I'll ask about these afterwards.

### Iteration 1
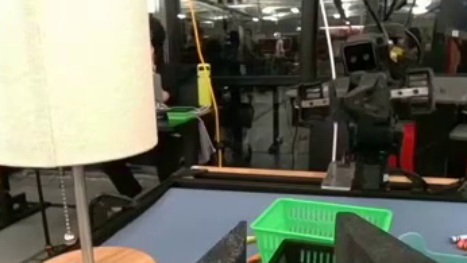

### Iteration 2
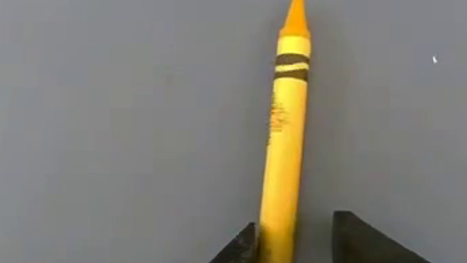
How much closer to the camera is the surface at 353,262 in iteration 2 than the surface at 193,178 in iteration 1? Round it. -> 76 cm

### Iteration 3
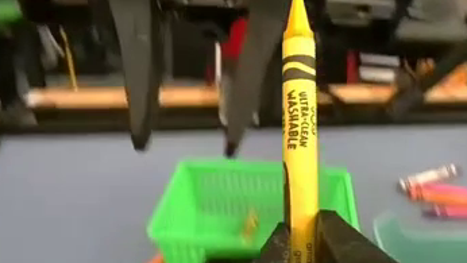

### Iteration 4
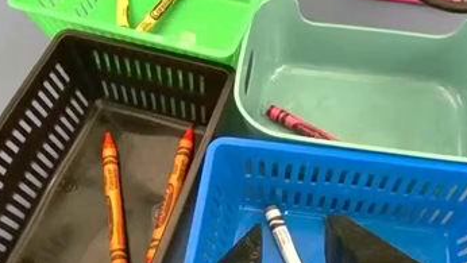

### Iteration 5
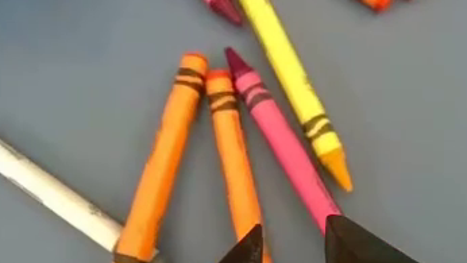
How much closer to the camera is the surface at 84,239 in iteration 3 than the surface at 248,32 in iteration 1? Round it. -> 328 cm
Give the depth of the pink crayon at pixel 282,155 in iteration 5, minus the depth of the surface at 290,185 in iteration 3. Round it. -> 3 cm

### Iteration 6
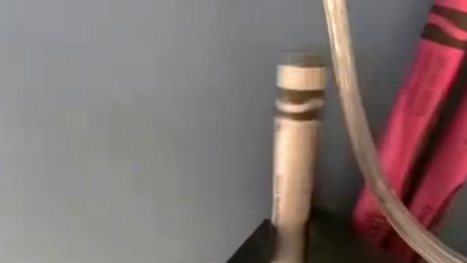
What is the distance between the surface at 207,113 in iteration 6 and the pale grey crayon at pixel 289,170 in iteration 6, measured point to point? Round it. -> About 2 cm
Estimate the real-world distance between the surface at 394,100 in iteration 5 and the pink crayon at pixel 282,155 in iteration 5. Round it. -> About 4 cm
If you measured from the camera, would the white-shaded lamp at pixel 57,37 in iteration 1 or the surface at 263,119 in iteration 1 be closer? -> The white-shaded lamp at pixel 57,37 in iteration 1
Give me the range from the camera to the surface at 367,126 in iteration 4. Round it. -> About 28 cm
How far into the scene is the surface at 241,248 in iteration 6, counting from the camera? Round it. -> About 8 cm
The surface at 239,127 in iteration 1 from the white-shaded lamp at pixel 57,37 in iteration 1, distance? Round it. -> About 331 cm
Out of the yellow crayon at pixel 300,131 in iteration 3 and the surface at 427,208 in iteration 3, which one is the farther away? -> The surface at 427,208 in iteration 3
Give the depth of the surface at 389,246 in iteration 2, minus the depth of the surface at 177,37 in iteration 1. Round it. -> -339 cm
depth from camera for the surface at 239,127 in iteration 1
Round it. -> About 365 cm
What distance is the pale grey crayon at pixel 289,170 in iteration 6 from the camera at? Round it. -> About 9 cm
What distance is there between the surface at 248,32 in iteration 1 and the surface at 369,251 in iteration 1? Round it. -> About 369 cm
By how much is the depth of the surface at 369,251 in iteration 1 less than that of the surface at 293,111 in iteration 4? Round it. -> 21 cm
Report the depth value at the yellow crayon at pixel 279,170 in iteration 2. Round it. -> About 11 cm
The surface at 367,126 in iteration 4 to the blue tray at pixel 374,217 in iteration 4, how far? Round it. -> About 7 cm
